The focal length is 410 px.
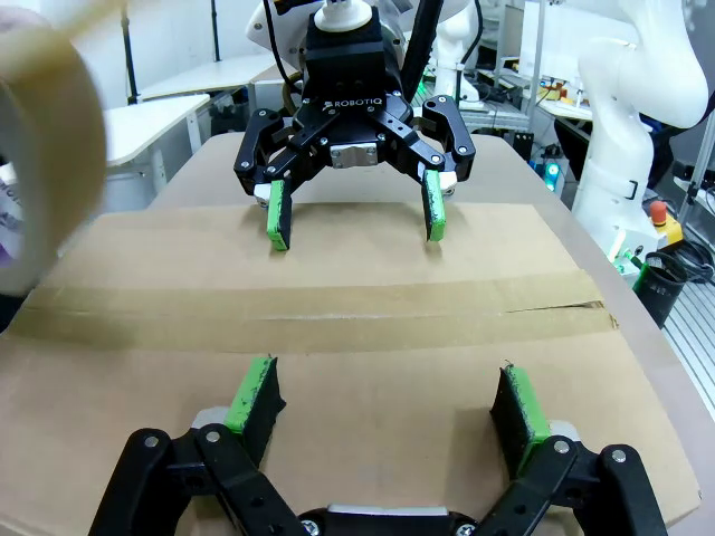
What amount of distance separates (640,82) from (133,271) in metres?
0.651

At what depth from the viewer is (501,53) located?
2.034 metres

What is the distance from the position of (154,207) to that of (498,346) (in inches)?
20.05

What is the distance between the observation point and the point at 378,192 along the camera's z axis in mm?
531

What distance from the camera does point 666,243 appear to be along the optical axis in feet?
2.050

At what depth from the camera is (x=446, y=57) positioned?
141.3 cm

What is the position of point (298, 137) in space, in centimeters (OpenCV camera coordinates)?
(-3.7, -8.6, 24.5)

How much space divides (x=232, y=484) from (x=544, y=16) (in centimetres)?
184.7

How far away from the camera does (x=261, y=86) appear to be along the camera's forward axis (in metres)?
2.214

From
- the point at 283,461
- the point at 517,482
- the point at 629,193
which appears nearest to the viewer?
the point at 517,482

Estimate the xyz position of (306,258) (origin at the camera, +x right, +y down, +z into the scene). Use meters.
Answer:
(-0.030, -0.009, 0.237)

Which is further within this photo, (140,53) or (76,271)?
(140,53)

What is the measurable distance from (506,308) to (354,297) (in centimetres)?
7.9

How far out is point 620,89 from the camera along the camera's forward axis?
0.480m

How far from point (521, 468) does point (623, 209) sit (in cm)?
61.5

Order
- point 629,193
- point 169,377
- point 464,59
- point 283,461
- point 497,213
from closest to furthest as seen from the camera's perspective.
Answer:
point 283,461, point 169,377, point 497,213, point 629,193, point 464,59

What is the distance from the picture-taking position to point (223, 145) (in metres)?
0.716

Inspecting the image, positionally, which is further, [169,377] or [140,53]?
[140,53]

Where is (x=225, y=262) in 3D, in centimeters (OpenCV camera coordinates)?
(-7.9, -0.7, 23.3)

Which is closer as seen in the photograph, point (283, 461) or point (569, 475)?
point (569, 475)

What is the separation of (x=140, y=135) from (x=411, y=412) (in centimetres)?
95.6

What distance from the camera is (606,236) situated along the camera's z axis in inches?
22.95

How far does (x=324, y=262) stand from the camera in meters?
0.232
